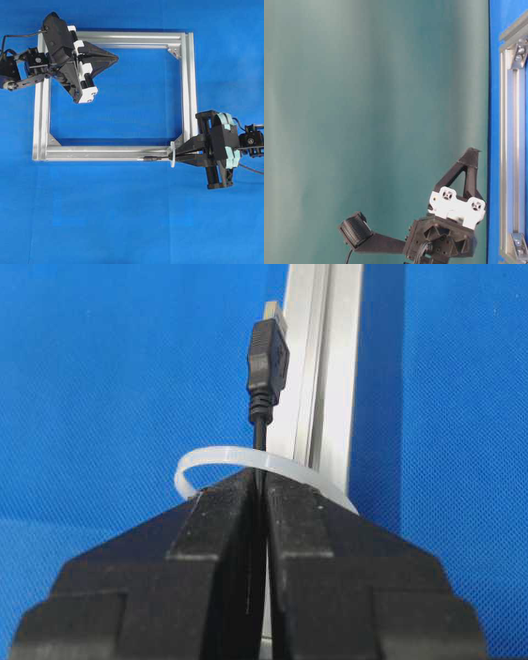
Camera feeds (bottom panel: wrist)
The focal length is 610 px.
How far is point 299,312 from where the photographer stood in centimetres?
23.7

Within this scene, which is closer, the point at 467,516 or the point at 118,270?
the point at 467,516

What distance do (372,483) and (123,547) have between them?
0.151 metres

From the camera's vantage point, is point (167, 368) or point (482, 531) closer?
point (482, 531)

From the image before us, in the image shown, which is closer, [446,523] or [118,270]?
[446,523]

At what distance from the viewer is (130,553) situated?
83mm

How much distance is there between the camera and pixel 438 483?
226 mm

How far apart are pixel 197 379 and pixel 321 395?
0.059m

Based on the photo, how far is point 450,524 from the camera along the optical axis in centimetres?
21.9

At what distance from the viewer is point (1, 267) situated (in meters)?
0.274

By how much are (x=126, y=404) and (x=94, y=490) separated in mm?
38

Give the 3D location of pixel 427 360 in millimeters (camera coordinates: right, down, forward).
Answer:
(67, -42, 252)

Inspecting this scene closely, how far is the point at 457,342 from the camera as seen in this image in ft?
0.839

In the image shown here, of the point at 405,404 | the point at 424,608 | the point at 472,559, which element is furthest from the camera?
the point at 405,404

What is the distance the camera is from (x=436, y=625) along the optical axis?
6.9 cm

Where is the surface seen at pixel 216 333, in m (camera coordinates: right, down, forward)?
(-0.020, -0.054, 0.258)

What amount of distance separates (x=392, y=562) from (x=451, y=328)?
0.201 m

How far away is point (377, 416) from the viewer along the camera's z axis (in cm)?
23.9

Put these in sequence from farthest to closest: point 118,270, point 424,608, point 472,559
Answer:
point 118,270
point 472,559
point 424,608

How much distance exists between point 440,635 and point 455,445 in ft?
0.578

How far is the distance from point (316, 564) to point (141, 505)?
149 mm

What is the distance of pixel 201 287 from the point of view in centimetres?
27.0

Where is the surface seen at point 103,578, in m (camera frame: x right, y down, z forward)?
(-0.020, 0.015, 0.076)
